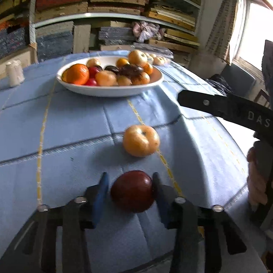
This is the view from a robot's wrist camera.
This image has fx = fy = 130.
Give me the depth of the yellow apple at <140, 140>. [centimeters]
14.5
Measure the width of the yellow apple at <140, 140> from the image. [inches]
1.8
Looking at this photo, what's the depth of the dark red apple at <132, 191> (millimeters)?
99
